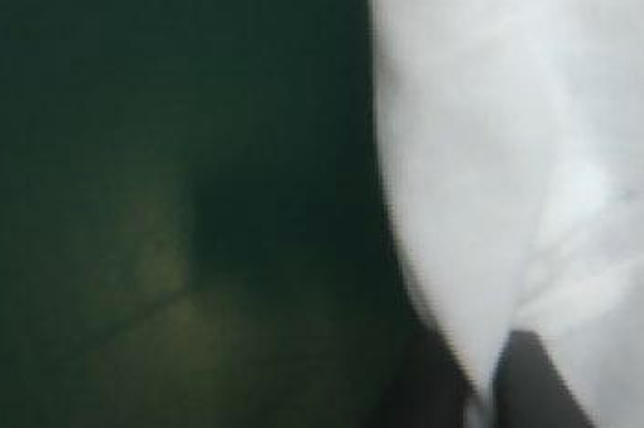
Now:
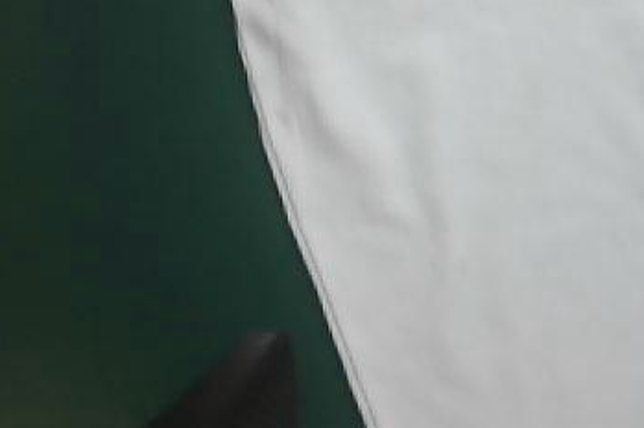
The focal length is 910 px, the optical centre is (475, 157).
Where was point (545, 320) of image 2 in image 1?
out of view
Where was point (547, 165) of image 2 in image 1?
out of view
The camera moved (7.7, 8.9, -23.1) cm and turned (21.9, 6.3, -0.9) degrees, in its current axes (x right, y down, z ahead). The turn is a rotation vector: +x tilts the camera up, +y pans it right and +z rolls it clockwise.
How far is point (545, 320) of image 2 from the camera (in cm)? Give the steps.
Match in image 1: out of view, so can't triangulate
Depth ≈ 34.4 cm
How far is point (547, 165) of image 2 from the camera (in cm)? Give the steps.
Match in image 1: out of view, so can't triangulate
Depth ≈ 35.7 cm
